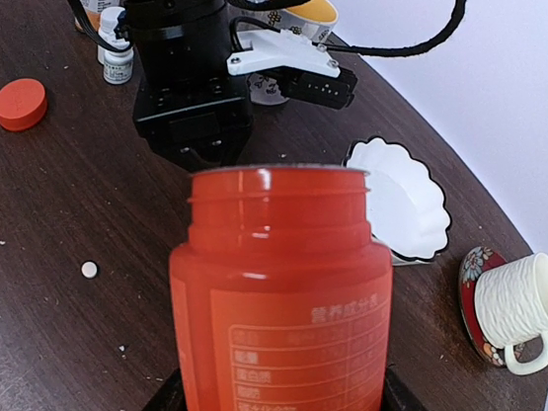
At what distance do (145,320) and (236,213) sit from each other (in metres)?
0.188

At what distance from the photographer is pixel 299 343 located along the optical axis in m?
0.060

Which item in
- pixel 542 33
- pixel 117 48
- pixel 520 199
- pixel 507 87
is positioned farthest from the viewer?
pixel 520 199

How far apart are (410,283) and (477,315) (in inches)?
3.97

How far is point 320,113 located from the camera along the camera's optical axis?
15.45 inches

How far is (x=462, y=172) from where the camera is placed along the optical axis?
0.468 meters

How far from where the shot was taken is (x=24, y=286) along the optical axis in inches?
7.41

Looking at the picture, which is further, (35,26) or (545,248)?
(545,248)

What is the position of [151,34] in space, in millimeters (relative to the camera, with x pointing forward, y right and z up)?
(153, -65, 90)

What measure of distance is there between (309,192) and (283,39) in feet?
0.606

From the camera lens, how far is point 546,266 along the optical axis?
0.297 m

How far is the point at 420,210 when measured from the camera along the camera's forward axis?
13.63 inches

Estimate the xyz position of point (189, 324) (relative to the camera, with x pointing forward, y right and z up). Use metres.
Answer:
(0.067, -0.018, -0.025)

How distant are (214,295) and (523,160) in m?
0.570

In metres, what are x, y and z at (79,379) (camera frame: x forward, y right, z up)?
(0.176, -0.130, -0.115)

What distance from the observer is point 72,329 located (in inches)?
7.50

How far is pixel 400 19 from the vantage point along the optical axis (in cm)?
45.9

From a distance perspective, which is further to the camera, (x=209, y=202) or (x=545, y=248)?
(x=545, y=248)

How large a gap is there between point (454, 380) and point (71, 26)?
0.591m

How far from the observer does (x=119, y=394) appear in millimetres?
183

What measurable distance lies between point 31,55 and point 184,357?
0.376 metres

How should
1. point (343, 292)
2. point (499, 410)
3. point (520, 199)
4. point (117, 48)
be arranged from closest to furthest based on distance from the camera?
point (343, 292) < point (117, 48) < point (499, 410) < point (520, 199)
